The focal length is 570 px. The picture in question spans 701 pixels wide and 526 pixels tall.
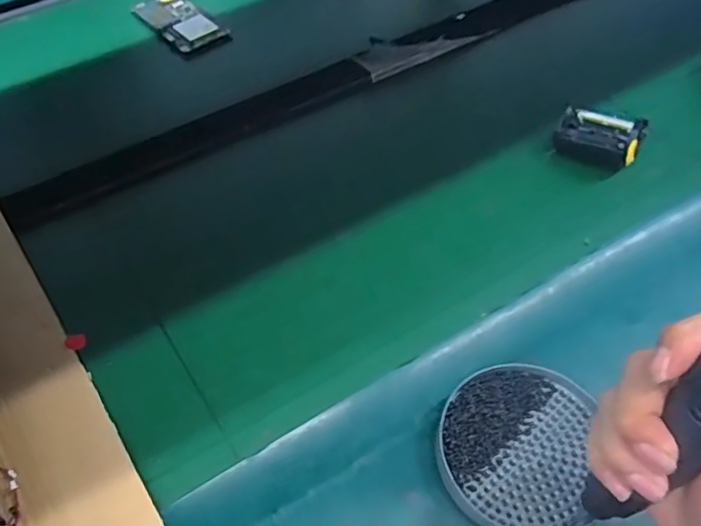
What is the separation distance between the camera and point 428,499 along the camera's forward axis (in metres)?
0.351

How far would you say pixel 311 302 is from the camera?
1.556 ft

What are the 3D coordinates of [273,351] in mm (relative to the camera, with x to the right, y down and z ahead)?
(-61, 72, 440)

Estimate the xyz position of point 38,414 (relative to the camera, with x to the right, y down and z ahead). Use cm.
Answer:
(-22.1, 10.9, 38.5)

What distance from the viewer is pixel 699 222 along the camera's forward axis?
504 mm

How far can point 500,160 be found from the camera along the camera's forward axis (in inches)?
22.59

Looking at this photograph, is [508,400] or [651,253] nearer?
[508,400]

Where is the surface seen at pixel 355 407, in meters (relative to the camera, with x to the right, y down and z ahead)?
(0.003, 0.104, 0.391)

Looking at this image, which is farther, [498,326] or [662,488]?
[498,326]

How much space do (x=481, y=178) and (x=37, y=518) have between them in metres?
0.457

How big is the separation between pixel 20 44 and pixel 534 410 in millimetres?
682

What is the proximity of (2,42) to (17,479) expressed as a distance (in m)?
0.548

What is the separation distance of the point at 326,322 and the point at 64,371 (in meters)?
0.202

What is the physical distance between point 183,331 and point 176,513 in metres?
0.144

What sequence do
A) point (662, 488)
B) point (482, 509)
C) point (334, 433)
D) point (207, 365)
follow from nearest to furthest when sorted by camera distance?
point (662, 488) < point (482, 509) < point (334, 433) < point (207, 365)

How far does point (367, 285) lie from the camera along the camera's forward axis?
485 millimetres

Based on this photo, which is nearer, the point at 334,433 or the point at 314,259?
the point at 334,433

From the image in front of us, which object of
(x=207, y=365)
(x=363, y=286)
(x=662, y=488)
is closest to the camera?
(x=662, y=488)

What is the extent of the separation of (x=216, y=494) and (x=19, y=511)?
12.6 cm

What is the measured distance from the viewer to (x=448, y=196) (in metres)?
0.544

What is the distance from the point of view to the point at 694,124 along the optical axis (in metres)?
0.615

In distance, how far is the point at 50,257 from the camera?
18.81 inches

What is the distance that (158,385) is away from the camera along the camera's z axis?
404 millimetres
